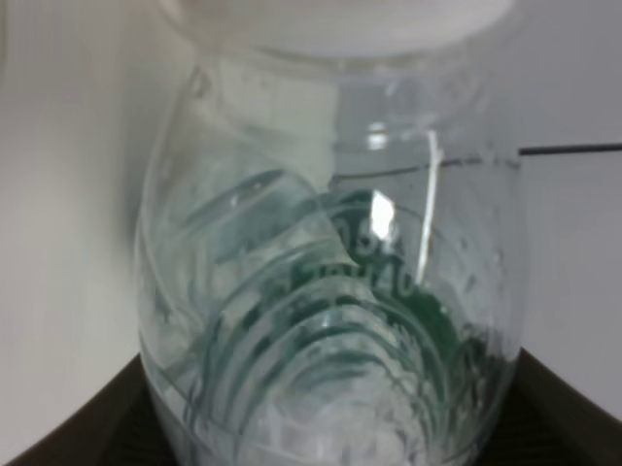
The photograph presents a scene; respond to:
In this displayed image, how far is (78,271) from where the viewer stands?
222 millimetres

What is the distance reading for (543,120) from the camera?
0.307m

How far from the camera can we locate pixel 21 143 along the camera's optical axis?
0.665ft

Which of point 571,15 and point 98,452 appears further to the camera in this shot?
point 571,15

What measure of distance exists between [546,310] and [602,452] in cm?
24.8

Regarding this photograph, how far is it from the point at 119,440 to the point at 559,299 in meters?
0.273

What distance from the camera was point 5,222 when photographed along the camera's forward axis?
19.9cm

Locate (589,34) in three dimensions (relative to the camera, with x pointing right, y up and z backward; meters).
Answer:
(0.140, 0.101, -0.302)

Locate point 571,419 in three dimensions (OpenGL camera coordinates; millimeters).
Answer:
(40, -29, -92)

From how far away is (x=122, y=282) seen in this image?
0.237 metres

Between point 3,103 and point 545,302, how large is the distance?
0.267 meters

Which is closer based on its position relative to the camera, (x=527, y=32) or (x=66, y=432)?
(x=66, y=432)

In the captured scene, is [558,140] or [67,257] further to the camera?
[558,140]

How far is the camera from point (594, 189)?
0.310 meters

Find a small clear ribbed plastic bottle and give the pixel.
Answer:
(330,292)

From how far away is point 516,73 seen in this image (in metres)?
0.305

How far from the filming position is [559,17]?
302 millimetres

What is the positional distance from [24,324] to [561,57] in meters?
0.274
